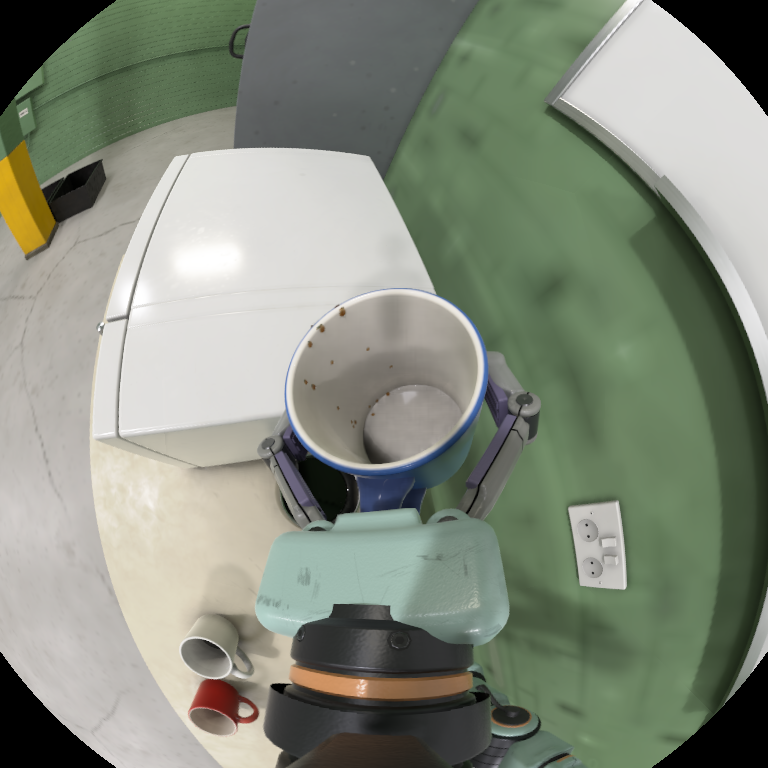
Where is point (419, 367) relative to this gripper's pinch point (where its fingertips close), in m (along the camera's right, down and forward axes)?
(0.017, -0.013, 0.043)

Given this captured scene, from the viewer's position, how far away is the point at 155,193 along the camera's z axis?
230 millimetres

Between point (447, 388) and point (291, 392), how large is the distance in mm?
103

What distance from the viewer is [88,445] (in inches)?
33.41

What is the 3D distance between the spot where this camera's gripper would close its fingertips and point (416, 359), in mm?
42

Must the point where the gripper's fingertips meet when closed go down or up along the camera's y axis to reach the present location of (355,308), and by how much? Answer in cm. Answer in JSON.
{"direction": "up", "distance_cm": 3.7}

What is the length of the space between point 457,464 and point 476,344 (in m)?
0.068

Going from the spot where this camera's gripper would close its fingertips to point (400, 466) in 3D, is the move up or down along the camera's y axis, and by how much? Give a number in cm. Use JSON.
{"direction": "down", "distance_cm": 2.2}

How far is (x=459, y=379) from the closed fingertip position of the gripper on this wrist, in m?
0.040

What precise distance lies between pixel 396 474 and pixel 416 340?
8.0 cm

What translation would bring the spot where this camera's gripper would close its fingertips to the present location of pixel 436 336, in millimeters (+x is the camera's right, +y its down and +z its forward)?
(21, -26, 4)

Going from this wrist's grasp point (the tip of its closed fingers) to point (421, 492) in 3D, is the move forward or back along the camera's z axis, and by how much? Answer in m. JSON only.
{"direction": "forward", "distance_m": 0.019}

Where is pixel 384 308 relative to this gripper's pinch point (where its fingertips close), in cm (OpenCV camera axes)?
(-0.4, -3.8, -0.2)

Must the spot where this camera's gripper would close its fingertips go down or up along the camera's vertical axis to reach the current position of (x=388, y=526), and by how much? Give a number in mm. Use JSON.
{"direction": "down", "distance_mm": 29}

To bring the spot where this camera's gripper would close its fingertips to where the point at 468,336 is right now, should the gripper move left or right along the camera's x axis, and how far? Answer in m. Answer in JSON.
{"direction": "right", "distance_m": 0.028}

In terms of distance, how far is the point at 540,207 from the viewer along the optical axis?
30.9cm

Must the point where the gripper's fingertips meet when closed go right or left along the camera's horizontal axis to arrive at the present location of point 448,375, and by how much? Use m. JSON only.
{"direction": "right", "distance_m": 0.033}

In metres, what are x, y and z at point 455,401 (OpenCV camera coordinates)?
(0.047, 0.011, 0.180)

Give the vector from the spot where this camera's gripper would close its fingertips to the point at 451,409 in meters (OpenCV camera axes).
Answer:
(0.040, 0.013, 0.051)

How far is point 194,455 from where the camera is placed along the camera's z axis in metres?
0.269
